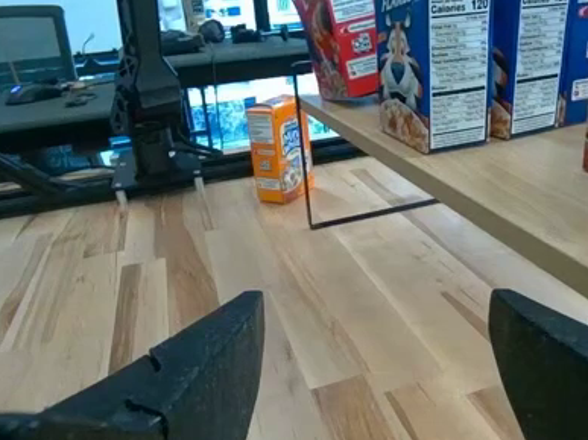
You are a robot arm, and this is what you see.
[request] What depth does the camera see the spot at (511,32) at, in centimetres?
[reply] 27.1 cm
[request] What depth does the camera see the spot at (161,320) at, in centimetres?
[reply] 42.5 cm
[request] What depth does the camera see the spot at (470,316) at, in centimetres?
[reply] 37.9 cm
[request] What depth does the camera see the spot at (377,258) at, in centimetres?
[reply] 48.2 cm
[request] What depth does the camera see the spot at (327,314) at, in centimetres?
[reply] 40.5 cm
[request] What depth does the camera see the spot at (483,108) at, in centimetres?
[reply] 28.0 cm
